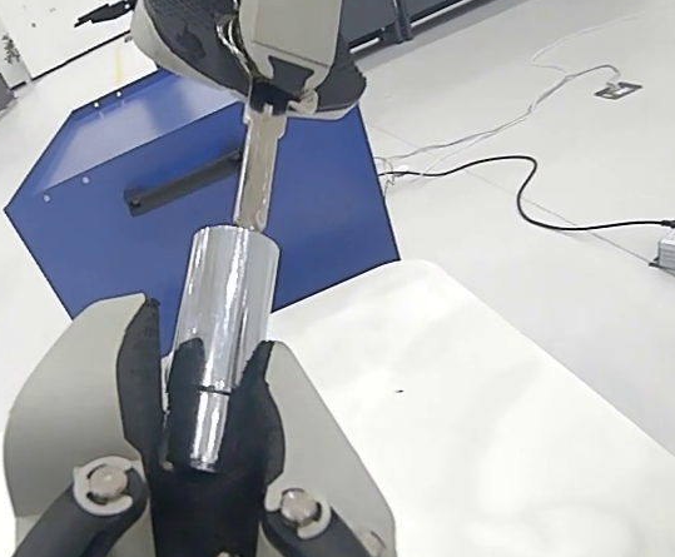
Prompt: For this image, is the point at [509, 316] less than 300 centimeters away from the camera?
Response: yep

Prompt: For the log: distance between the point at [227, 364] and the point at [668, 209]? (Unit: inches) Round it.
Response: About 73 inches.

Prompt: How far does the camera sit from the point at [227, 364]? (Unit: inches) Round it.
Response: 5 inches.

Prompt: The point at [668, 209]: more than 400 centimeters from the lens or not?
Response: nope

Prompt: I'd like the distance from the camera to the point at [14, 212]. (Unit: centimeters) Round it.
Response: 63 centimeters.

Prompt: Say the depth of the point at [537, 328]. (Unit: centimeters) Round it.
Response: Somewhere near 147 centimeters.

